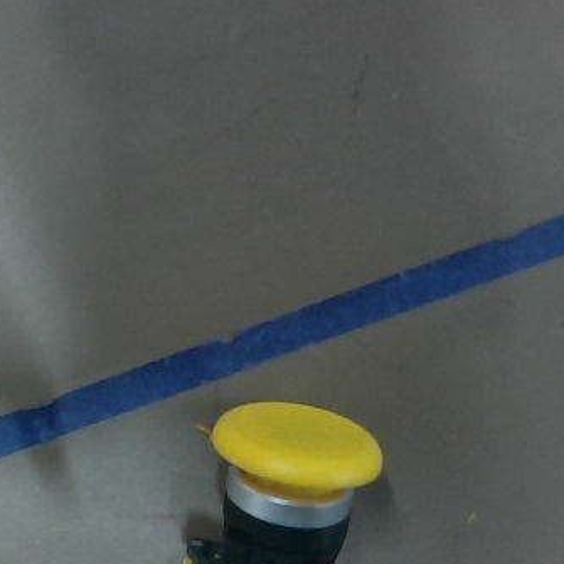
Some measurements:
what length is the yellow-capped button @ (302, 446)
A: 0.021 meters B: 0.035 meters
=> B
What is the depth value of the yellow-capped button @ (302, 446)?
A: 0.322 meters B: 0.160 meters C: 0.040 meters D: 0.080 meters
=> B
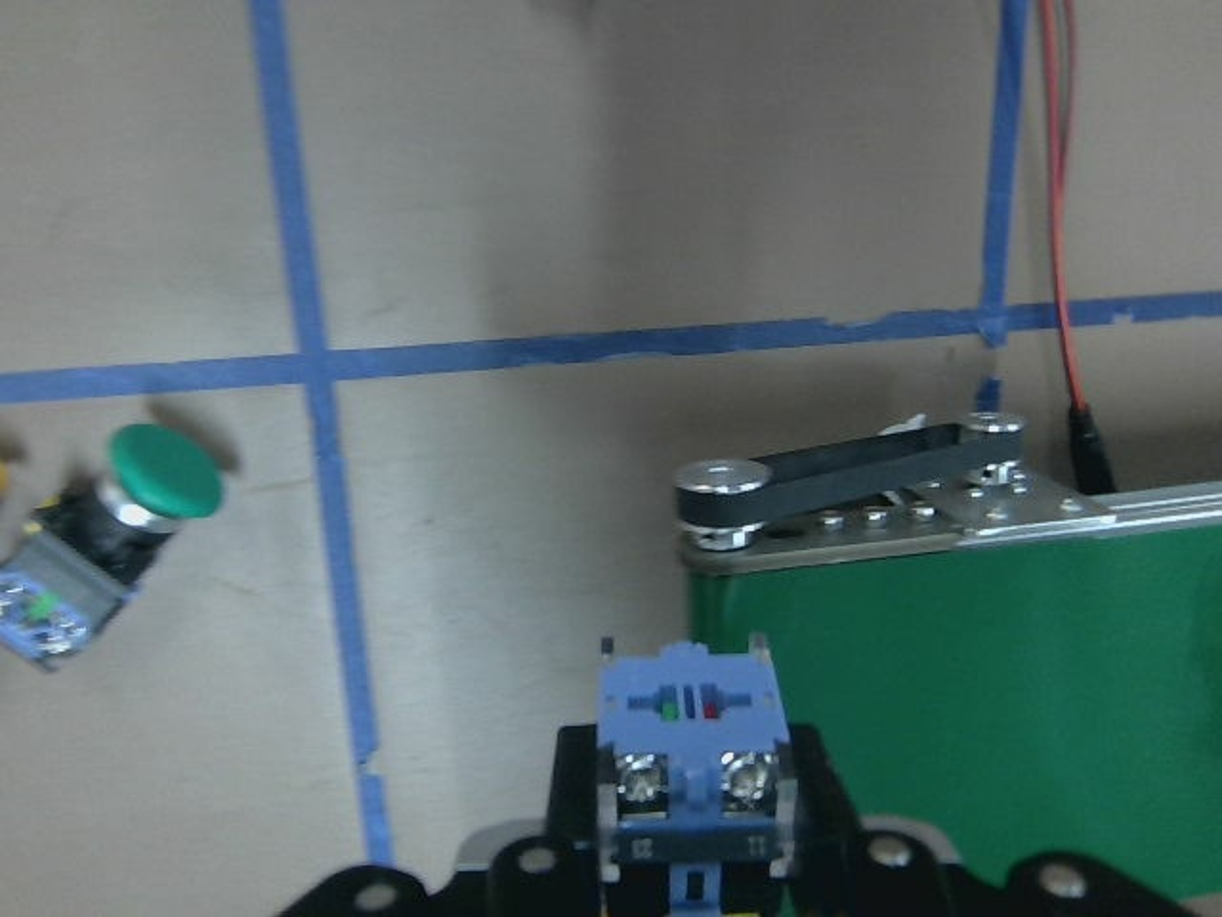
What is the depth value of the green-capped button @ (163, 469)?
A: 0.128 meters B: 0.276 meters C: 0.059 meters
=> B
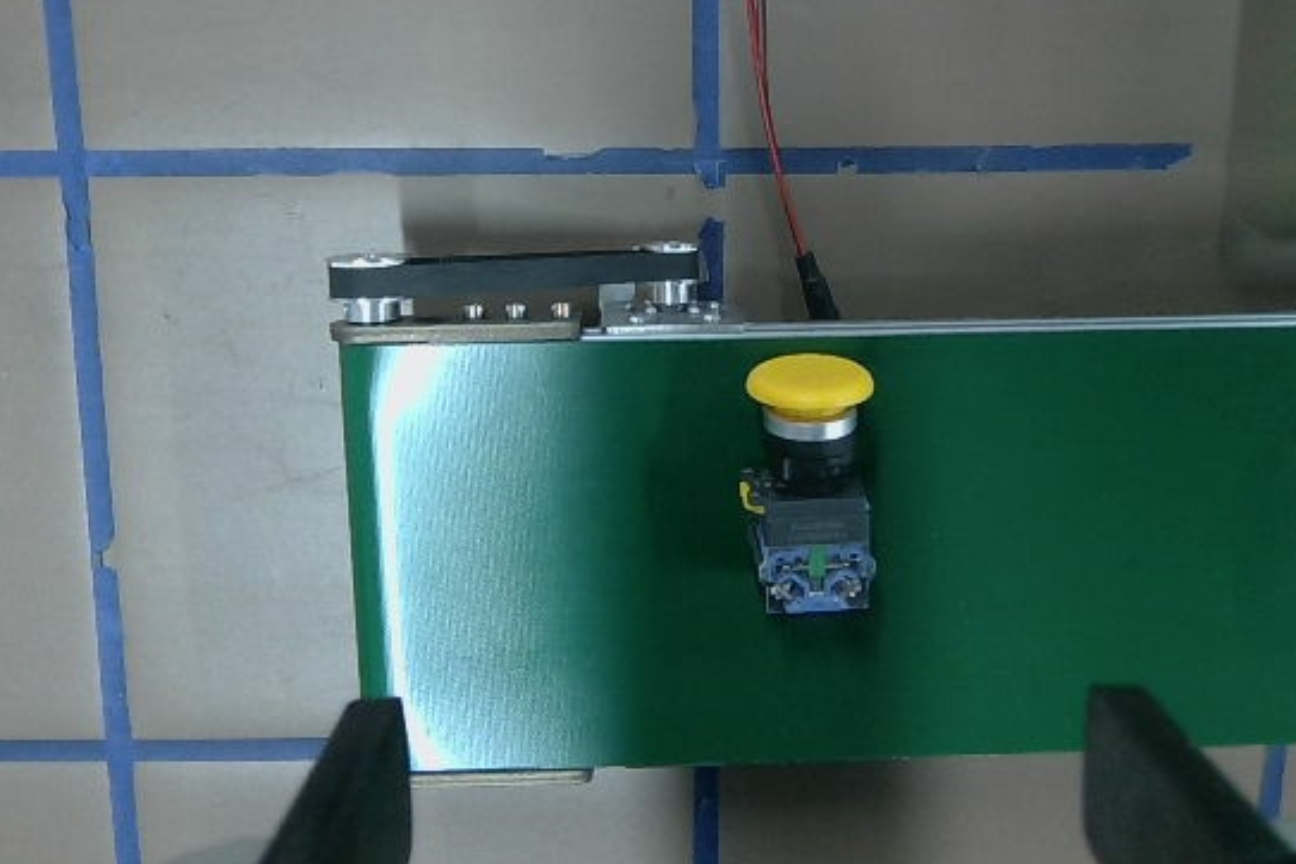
What is the depth value of the yellow-capped button @ (805, 387)?
A: 0.343 meters B: 0.188 meters
=> A
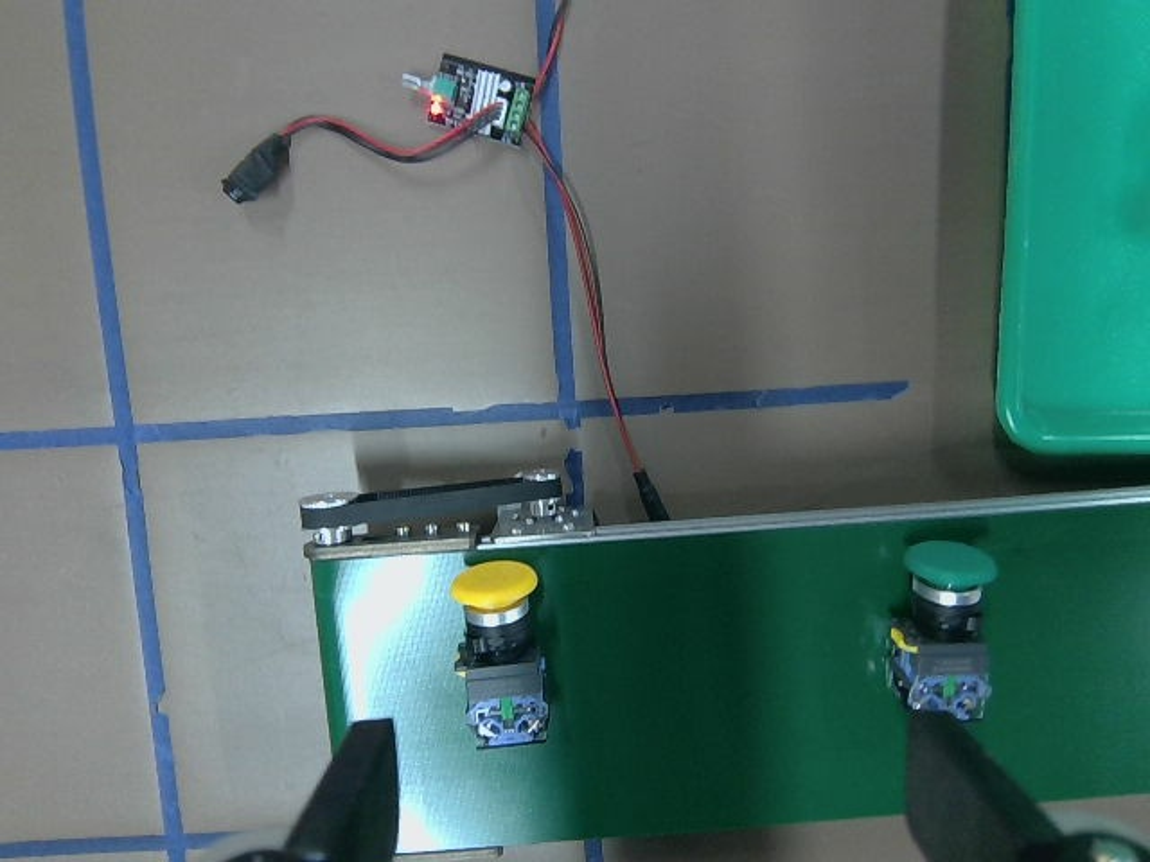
What is the depth value of the yellow-capped button @ (496, 584)?
A: 0.374 meters B: 0.225 meters C: 0.135 meters
=> A
